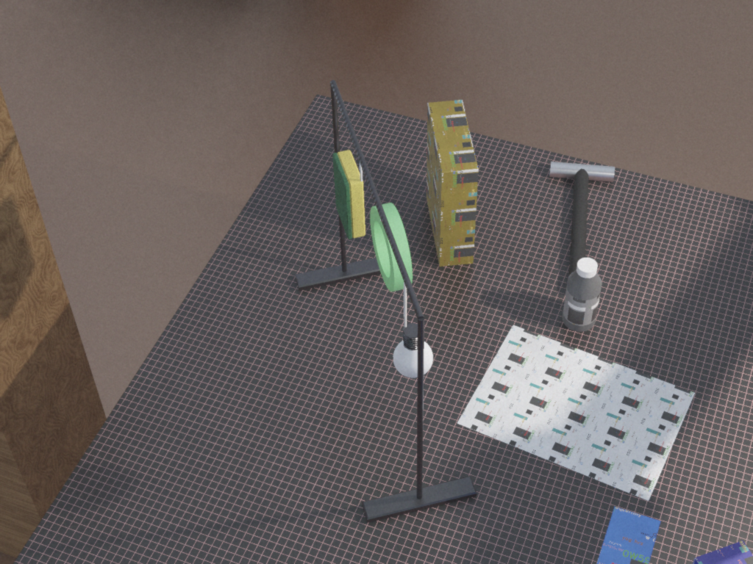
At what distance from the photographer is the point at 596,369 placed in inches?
75.42

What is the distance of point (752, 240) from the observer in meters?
2.086

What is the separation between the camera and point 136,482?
1.800 meters

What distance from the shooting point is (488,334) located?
196.6 centimetres

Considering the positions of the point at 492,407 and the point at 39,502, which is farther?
the point at 39,502

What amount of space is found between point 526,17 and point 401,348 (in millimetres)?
2319

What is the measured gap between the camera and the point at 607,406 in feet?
6.135

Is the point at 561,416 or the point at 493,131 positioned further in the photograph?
the point at 493,131

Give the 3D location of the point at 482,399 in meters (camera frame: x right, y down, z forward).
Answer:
(0.159, 0.177, 1.884)

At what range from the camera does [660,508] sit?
69.03 inches

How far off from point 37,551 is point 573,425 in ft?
2.582

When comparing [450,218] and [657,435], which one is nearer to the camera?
[657,435]

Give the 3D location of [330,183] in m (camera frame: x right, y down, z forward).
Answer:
(-0.081, -0.174, 2.198)

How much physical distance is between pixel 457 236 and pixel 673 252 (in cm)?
36.9

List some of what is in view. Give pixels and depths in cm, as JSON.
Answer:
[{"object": "bottle", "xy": [582, 296], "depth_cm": 190.2}]

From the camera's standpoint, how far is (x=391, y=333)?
1.971 meters

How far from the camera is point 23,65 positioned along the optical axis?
11.828 ft

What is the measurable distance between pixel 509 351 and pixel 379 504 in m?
0.344
